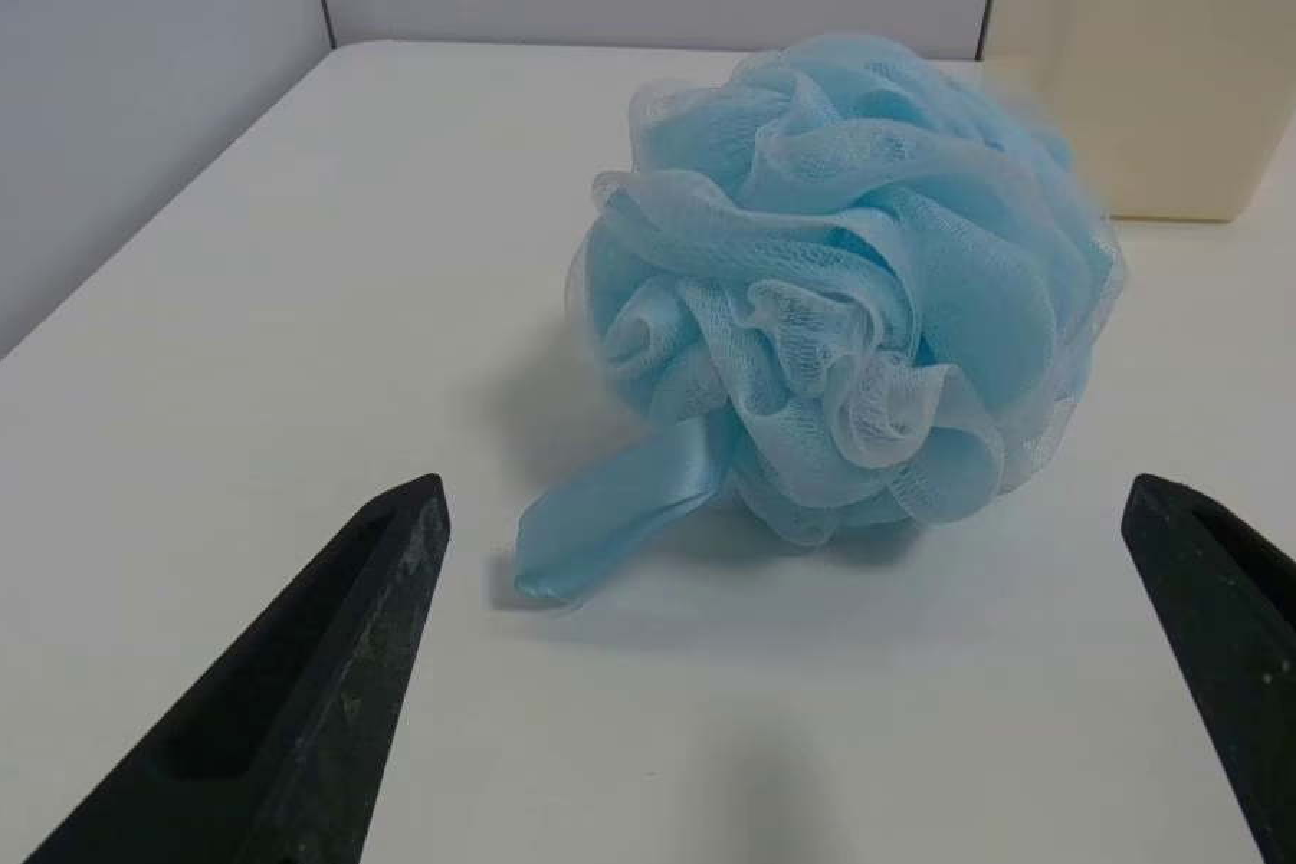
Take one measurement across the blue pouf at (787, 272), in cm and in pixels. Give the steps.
Physical size ≈ 11.1 cm
Opposite edges: (743, 62), (842, 532)
Apparent size = √((842 - 743)² + (532 - 62)²) = 480 px
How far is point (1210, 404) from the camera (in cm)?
30.5
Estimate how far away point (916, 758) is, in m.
0.20
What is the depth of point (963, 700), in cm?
21.5
